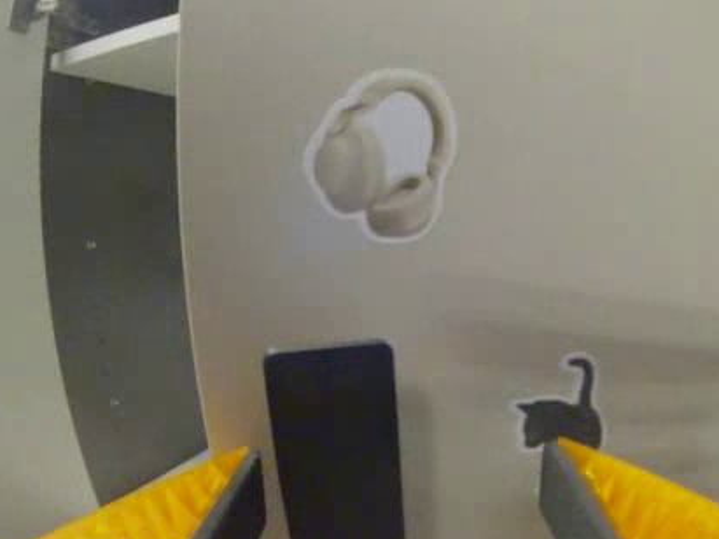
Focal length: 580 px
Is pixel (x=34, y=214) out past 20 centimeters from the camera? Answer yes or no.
Yes.

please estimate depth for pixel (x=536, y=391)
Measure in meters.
Roughly 0.175 meters.

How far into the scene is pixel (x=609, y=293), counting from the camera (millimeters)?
Roughly 176 millimeters.

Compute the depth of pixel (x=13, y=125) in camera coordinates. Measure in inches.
Roughly 14.0 inches.

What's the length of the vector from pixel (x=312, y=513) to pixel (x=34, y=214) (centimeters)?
Roughly 34.8 centimeters.

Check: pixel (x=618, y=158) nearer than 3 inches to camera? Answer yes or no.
No.

